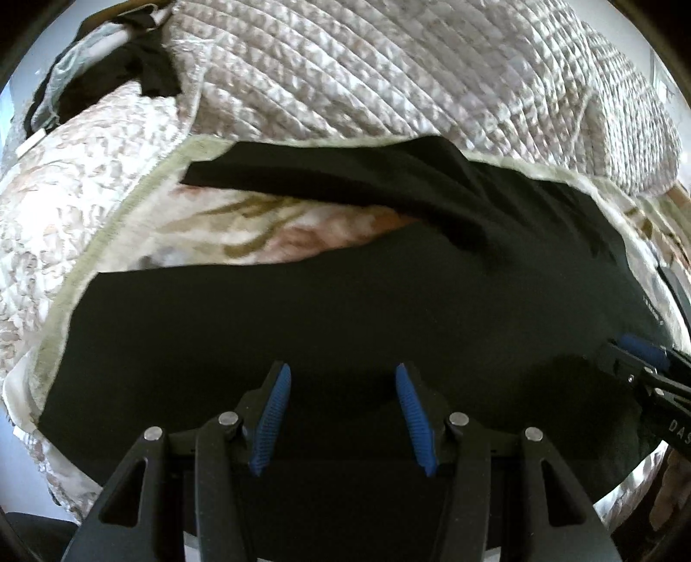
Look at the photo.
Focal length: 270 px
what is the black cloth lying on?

a patterned fabric with a pale green border

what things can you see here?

black cloth, quilted shiny cover, patterned fabric with a pale green edge, gripper jaws with blue pads

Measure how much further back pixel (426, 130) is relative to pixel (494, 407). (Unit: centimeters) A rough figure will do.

27 cm

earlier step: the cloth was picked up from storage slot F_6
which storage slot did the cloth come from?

slot F_6

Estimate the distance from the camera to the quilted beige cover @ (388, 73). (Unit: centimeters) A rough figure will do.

33 cm

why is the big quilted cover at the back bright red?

it isn't red, the quilted cover is a shiny silvery beige.

